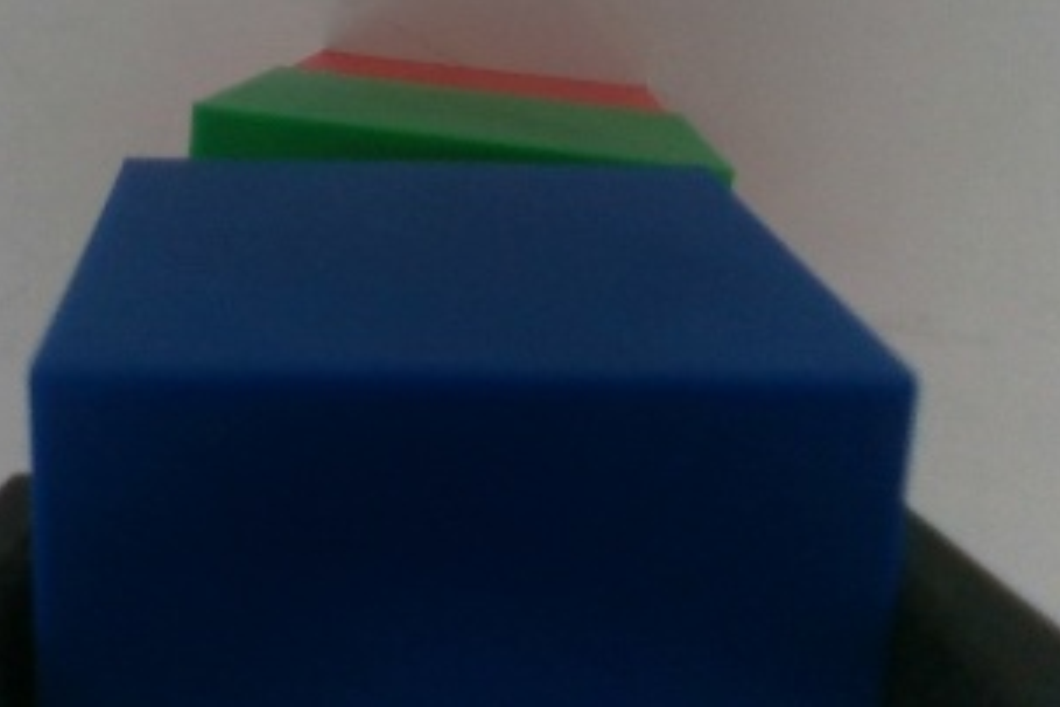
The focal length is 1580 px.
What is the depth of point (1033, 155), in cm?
23.5
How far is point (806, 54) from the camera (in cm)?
23.5
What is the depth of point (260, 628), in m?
0.101
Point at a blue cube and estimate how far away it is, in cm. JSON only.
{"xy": [474, 418], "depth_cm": 9.9}
